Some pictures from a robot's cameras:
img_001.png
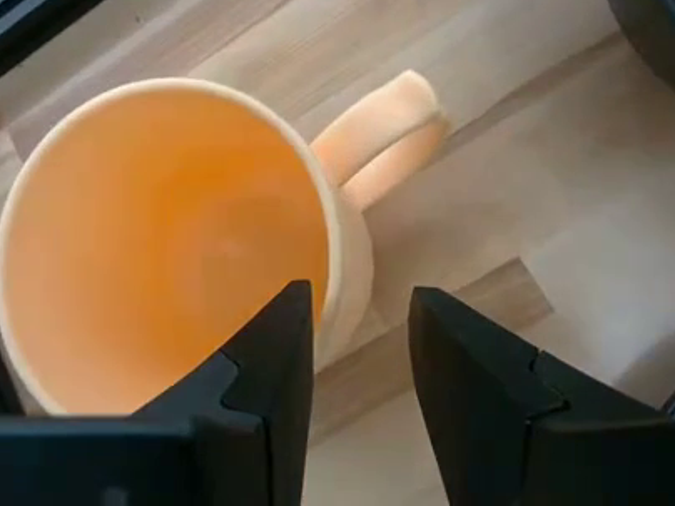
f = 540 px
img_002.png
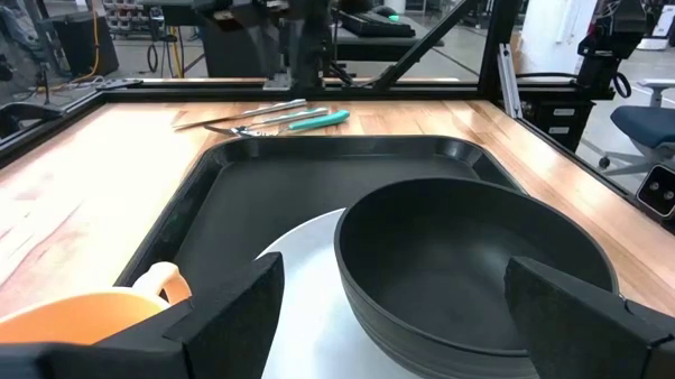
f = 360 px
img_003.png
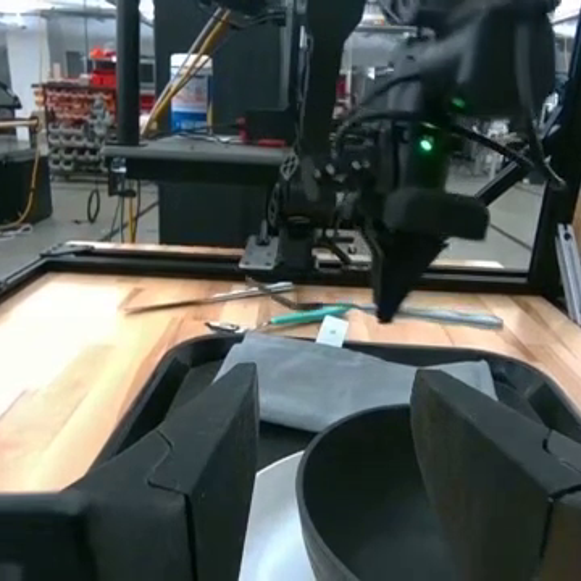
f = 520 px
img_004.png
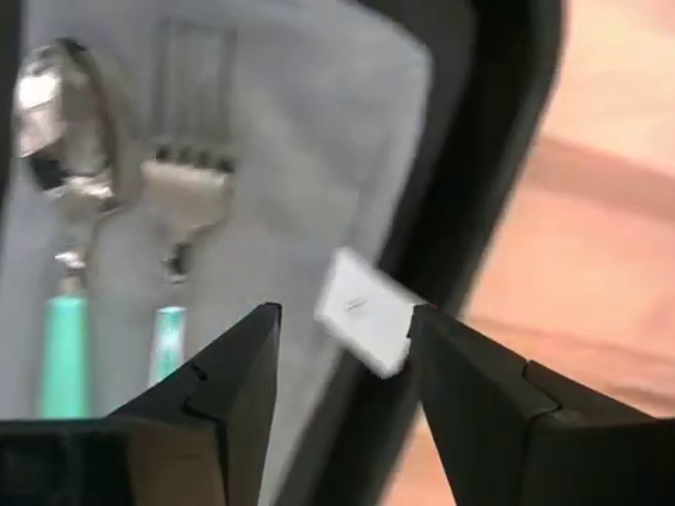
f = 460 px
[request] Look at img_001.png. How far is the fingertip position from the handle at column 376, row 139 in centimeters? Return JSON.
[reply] {"estimate_cm": 4.3}
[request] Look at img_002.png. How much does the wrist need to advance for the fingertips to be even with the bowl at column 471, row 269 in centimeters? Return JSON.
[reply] {"estimate_cm": 14.2}
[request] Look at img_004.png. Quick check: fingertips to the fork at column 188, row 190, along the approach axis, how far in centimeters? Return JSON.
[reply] {"estimate_cm": 6.4}
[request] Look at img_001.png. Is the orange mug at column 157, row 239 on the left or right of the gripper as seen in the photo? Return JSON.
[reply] {"estimate": "left"}
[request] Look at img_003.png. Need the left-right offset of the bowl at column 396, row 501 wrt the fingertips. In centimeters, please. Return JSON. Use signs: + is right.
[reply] {"right_cm": 5.9}
